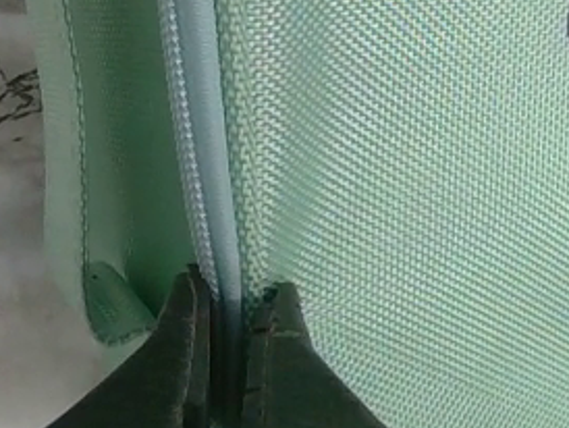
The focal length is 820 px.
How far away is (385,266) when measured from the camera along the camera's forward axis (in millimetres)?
156

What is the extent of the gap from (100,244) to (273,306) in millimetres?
53

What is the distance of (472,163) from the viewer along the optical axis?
0.158 meters

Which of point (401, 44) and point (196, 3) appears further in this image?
point (401, 44)

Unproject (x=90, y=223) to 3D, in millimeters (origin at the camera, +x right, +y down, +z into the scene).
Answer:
(-39, 2, 165)

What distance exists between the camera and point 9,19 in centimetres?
18.8

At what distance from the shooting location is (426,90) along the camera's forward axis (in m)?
0.151

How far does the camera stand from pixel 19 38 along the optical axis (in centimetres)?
19.0

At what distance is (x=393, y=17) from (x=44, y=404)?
138mm

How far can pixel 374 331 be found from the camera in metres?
0.158

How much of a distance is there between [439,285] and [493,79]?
4.2cm

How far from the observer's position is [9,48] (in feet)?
0.622

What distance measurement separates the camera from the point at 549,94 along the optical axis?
0.162 metres

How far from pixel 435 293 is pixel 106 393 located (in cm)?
8.6

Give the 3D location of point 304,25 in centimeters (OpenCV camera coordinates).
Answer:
(0.3, -3.2, 13.8)

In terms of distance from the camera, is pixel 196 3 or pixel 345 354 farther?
pixel 345 354

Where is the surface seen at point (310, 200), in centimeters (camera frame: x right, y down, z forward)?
(0.5, -0.2, 14.5)

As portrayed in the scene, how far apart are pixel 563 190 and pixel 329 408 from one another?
0.100 meters

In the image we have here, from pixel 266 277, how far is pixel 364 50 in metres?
0.043

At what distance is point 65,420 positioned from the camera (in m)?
0.086
